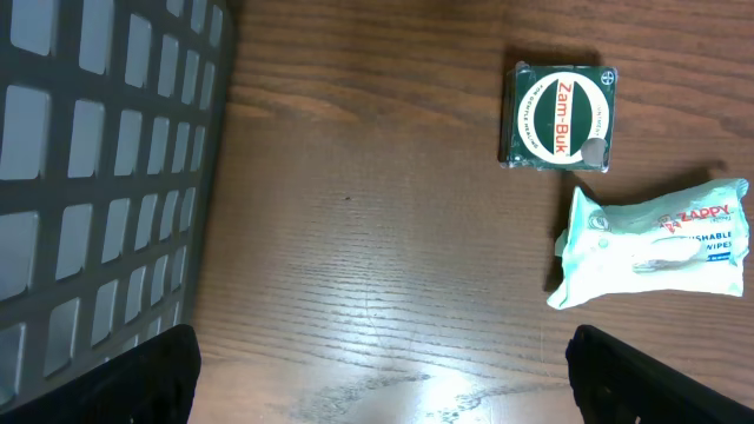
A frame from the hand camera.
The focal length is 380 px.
the green Zam-Buk tin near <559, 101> sideways distance from gripper (cm; positive means left): -11
the packet near <668, 242> from gripper fingertips (cm): 22
end effector approach offset of the green Zam-Buk tin (cm): 17
